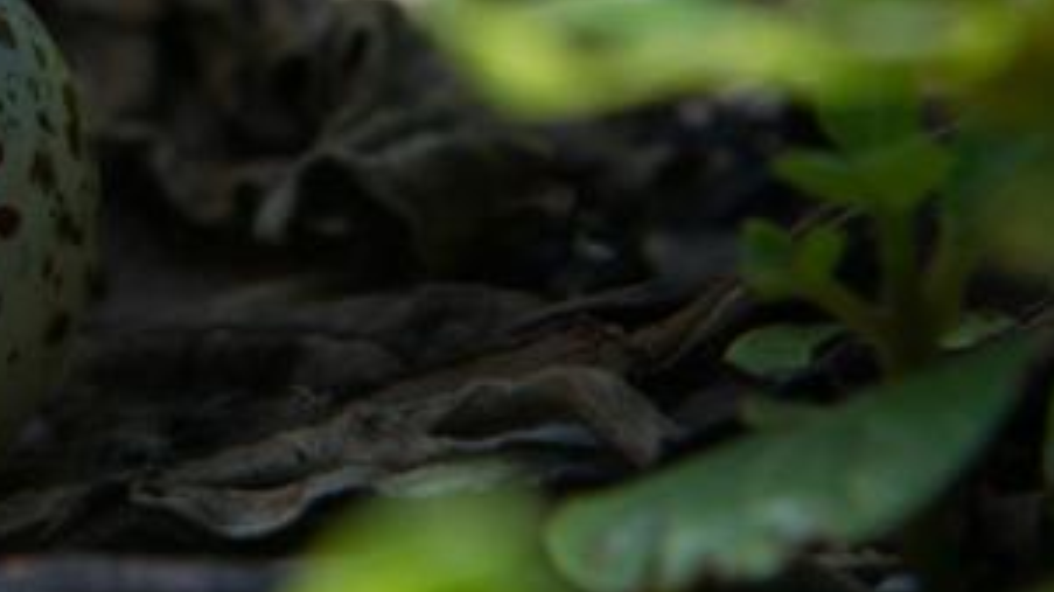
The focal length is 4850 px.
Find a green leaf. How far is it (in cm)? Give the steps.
Pixel: (709, 36)
Edges: (442, 36), (1017, 36)
Span in pixels = 1017 − 442 = 575 px
True span ≈ 1.6 cm
Distance = focal length × true span ÷ span in pixels = 4850 × 1.6 ÷ 575 = 13.5 cm
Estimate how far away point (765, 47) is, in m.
0.133
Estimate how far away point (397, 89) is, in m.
0.201
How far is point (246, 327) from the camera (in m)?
0.187
